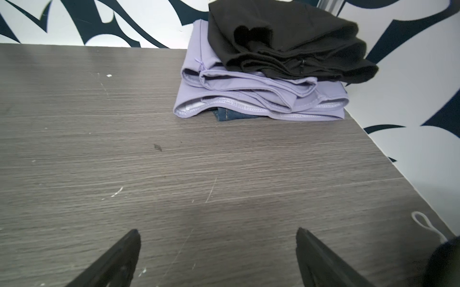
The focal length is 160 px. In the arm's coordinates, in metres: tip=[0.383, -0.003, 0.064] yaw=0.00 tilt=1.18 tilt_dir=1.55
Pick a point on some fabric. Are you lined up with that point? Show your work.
Fabric: pixel (246, 93)
Spot straight below the gripper: (215, 253)
Error right in the image ≈ 0.037 m
Error up in the image ≈ 0.158 m
Image right, in the arm's axes = (cos(yaw), sin(yaw)) = (cos(0.00), sin(0.00)) = (1.000, 0.000)
Image up, in the arm's axes = (-sin(yaw), cos(yaw)) = (0.000, 1.000)
Move = error right × image right + error up × image up = 0.037 × (1.000, 0.000) + 0.158 × (0.000, 1.000) = (0.037, 0.158) m
New position = tip + move = (0.383, -0.003) + (0.037, 0.158) = (0.420, 0.155) m
Length of the move = √(0.037² + 0.158²) = 0.162 m
Lined up (within 0.02 m)? 0.162 ≥ 0.02, so no
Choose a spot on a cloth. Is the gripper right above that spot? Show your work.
Cloth: pixel (286, 40)
Spot straight below the gripper: (215, 253)
Error right in the image ≈ 0.089 m
Error up in the image ≈ 0.210 m
Image right, in the arm's axes = (cos(yaw), sin(yaw)) = (cos(0.00), sin(0.00)) = (1.000, 0.000)
Image up, in the arm's axes = (-sin(yaw), cos(yaw)) = (0.000, 1.000)
Move = error right × image right + error up × image up = 0.089 × (1.000, 0.000) + 0.210 × (0.000, 1.000) = (0.089, 0.210) m
New position = tip + move = (0.383, -0.003) + (0.089, 0.210) = (0.472, 0.207) m
Length of the move = √(0.089² + 0.210²) = 0.228 m
Lined up (within 0.02 m)? 0.228 ≥ 0.02, so no
